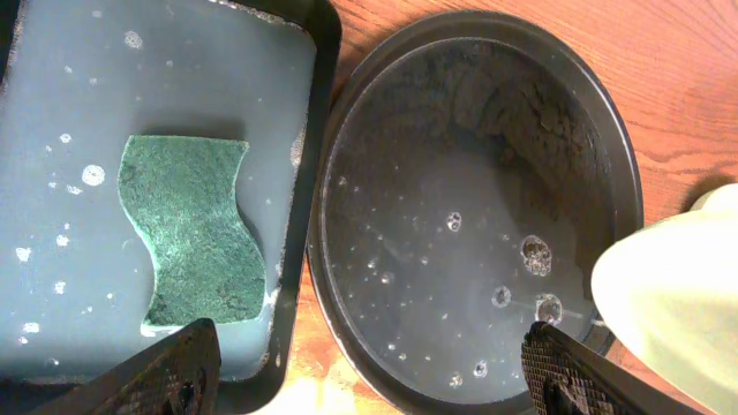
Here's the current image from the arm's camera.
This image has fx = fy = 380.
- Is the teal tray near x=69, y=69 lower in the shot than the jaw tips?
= no
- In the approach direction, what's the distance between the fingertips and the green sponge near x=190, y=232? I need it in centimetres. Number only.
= 14.0
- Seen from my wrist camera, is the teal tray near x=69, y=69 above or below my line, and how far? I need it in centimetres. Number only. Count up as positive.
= 4.9
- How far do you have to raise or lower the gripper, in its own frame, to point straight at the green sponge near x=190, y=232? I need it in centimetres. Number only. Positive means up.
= -4.9
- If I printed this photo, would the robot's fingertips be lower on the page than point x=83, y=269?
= yes
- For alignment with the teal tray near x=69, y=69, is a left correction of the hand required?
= yes
